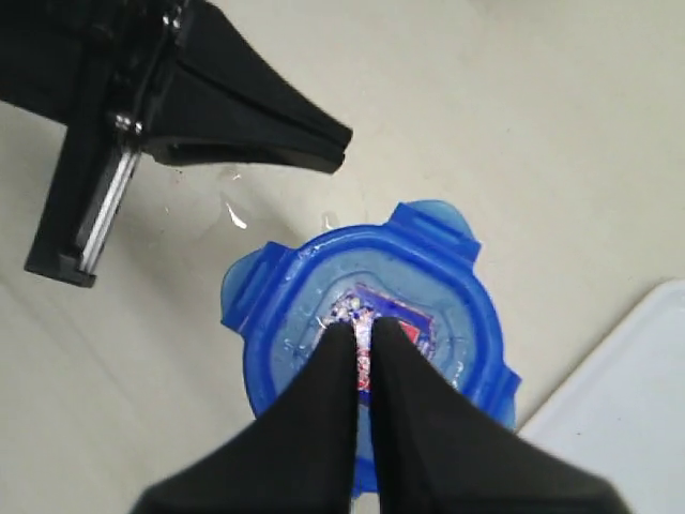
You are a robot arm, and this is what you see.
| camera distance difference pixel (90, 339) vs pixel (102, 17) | 17.7cm |
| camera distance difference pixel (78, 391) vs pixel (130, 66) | 16.3cm |
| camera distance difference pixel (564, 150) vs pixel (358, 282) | 20.0cm |
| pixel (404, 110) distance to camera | 38.6cm |
